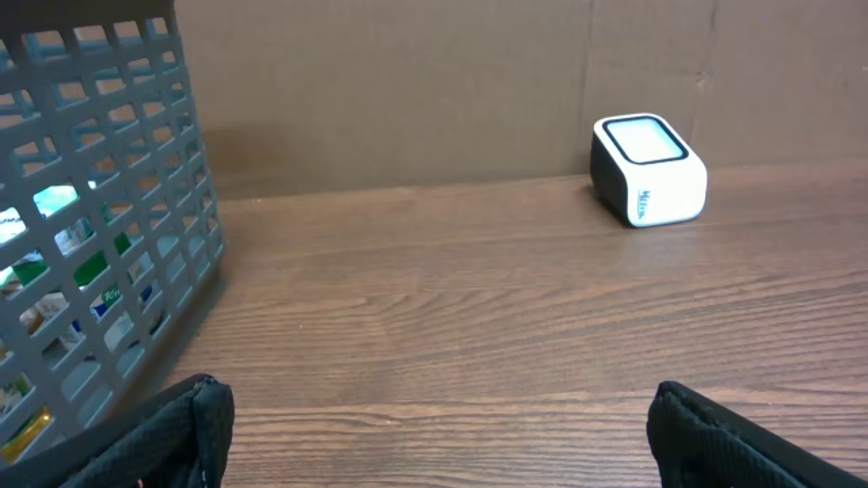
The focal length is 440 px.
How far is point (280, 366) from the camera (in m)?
0.34
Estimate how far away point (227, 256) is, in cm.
49.7
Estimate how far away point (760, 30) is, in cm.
52.1
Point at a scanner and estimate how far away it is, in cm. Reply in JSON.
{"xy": [650, 171], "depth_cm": 45.3}
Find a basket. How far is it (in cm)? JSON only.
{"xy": [96, 216], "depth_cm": 24.7}
